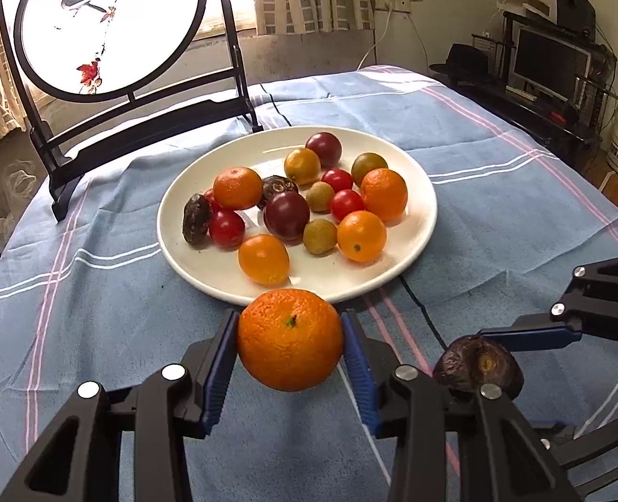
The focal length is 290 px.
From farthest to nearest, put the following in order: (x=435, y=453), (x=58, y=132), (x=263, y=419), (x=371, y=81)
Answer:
(x=58, y=132) → (x=371, y=81) → (x=263, y=419) → (x=435, y=453)

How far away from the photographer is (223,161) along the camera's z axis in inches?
12.46

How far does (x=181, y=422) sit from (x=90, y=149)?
0.472 m

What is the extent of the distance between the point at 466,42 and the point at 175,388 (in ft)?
5.397

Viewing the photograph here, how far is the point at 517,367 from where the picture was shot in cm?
10.5

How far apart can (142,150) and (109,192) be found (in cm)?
12.5

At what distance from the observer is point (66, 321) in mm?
180

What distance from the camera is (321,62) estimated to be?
99.8 cm

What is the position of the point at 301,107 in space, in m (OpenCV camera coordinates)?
(-0.010, -0.260, 0.483)

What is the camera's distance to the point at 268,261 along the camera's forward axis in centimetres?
19.7

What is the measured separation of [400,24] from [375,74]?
0.673 meters

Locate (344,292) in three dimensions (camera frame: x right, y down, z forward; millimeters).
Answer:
(21, 25, 173)

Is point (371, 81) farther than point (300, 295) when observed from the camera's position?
Yes

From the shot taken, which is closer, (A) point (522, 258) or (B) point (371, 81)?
(A) point (522, 258)

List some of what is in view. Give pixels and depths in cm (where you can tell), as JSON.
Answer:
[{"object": "round painted screen", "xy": [108, 19]}, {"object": "white plate", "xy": [198, 265], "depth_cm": 21.9}]

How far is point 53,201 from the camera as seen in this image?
0.334 m

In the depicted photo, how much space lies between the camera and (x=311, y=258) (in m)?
0.231

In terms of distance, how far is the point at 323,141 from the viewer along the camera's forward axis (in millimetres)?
298
